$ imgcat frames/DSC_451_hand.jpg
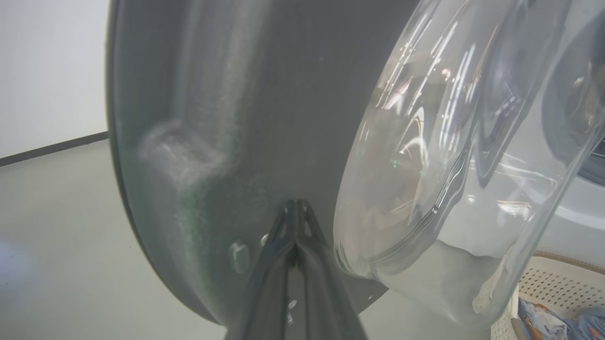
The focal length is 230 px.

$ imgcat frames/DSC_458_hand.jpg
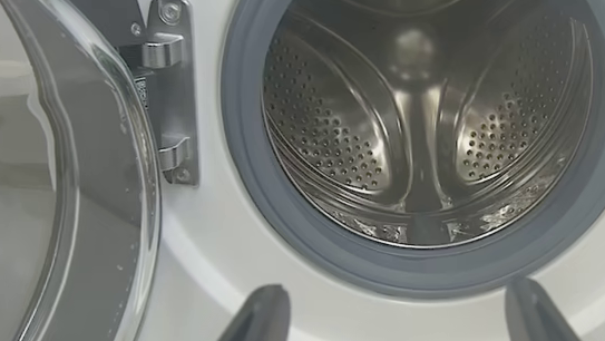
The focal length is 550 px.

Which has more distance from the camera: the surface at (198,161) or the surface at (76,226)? the surface at (198,161)
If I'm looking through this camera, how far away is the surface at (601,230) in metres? 0.432m
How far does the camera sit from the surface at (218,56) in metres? 0.407m
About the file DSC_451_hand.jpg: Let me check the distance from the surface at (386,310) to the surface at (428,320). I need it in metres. 0.086m
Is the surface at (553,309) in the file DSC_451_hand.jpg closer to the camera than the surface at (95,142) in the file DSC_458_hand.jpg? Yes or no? no
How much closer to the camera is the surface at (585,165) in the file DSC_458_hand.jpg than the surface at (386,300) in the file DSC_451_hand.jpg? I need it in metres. 0.091m
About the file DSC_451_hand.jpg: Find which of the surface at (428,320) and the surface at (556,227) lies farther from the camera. the surface at (428,320)
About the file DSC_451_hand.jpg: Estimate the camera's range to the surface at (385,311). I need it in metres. 0.499m
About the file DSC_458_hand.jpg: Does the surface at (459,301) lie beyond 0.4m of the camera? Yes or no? yes
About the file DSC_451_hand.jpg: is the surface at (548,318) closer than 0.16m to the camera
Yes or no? no
